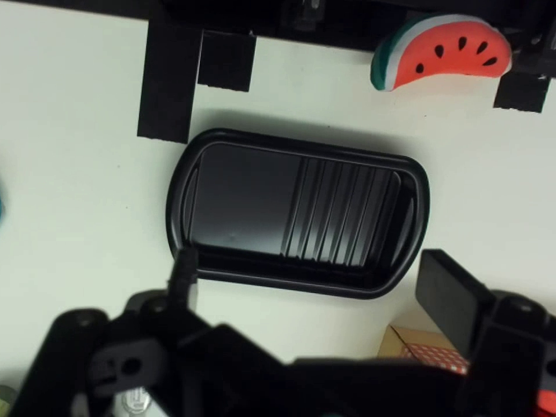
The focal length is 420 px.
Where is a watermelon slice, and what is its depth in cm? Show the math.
Position in the image: (445, 44)
Edges: (373, 57), (507, 41)
Apparent span = sqrt((507 - 373)^2 + (57 - 41)^2) = 135 px
Actual span: about 11.8 cm
Depth = focal length * actual span / apparent span = 420 * 11.8 / 135 = 36.7 cm
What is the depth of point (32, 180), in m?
0.43
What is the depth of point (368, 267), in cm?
45.7
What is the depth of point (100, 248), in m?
0.45
